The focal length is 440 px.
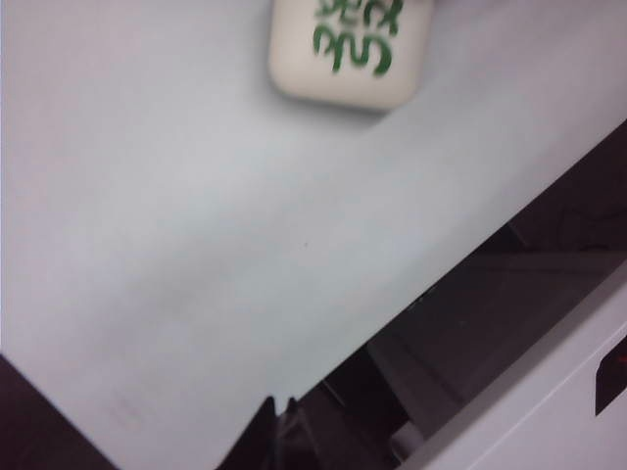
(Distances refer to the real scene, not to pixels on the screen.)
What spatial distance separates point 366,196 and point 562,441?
0.702 feet

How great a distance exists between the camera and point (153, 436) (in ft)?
1.090

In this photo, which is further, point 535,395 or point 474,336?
point 474,336

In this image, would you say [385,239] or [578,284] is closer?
[385,239]

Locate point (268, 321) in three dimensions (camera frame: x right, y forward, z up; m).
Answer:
(-0.041, 0.340, -0.066)

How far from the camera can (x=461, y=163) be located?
35.9 cm

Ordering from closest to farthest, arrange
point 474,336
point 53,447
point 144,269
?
point 144,269 → point 474,336 → point 53,447

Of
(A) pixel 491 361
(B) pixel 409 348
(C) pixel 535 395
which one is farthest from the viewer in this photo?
(B) pixel 409 348

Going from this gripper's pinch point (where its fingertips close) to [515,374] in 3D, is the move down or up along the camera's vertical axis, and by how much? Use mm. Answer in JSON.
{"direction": "down", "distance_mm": 55}

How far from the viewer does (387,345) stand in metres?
0.790

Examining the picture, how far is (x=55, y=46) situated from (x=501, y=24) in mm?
337

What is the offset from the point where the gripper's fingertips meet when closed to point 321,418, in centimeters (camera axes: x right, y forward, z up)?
(0.9, 91.1, -37.4)

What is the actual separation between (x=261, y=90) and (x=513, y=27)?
0.697ft

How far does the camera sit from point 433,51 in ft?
1.161

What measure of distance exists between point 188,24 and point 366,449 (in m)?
0.938

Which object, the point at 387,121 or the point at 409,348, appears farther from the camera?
the point at 409,348

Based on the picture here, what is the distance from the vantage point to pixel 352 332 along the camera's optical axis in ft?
1.151

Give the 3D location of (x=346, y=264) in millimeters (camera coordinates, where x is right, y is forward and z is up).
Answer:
(19, 348, -22)

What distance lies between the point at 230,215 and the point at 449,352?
40.1cm

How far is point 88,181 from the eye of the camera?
0.317m

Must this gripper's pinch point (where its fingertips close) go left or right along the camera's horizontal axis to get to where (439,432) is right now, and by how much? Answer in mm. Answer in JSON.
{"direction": "right", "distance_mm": 89}

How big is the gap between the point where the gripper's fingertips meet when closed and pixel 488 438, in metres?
0.241

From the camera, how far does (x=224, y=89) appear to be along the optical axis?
33.0 centimetres

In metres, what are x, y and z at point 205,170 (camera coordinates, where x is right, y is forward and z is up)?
(-0.086, 0.329, 0.048)

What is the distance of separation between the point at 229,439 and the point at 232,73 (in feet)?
0.904

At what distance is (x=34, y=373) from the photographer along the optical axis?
31.7 centimetres

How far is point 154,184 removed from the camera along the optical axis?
1.063 feet
